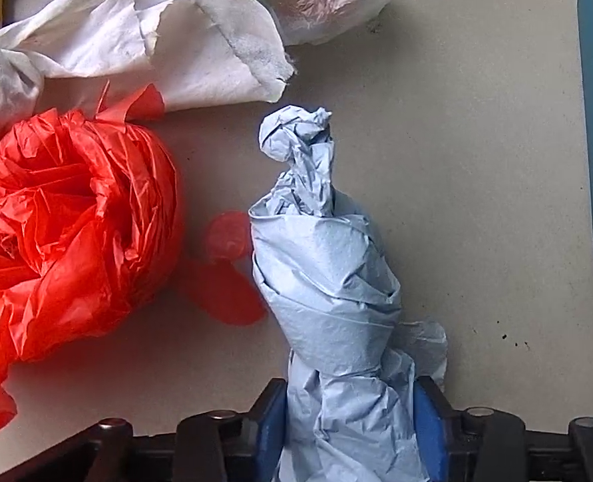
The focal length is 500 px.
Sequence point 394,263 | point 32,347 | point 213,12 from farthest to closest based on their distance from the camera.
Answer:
1. point 394,263
2. point 213,12
3. point 32,347

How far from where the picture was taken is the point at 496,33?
0.17 meters

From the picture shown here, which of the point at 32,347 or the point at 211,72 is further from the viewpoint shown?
the point at 211,72

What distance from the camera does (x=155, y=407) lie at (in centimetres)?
15.4

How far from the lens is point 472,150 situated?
6.60 inches

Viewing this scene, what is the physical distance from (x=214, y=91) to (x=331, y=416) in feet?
0.33

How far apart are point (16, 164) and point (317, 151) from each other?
8.3cm

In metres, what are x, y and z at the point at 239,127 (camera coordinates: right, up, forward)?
(-0.019, 0.037, 0.159)

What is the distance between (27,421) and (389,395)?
0.13 meters

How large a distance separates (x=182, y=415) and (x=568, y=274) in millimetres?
150

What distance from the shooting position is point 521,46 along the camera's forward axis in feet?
0.56

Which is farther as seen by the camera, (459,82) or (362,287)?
(459,82)

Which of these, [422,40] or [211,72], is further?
[422,40]

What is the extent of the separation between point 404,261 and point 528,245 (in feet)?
0.16

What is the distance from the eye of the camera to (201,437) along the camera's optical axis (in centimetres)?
8.9

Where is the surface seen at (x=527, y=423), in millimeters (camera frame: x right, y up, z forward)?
(87, -70, 165)

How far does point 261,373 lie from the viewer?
0.16 metres

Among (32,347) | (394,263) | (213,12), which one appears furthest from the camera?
(394,263)

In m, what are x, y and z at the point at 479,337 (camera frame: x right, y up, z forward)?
(0.064, -0.034, 0.165)

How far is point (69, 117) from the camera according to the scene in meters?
0.13

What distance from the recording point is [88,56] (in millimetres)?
138

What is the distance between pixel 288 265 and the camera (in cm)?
12.2

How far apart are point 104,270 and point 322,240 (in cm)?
5.3
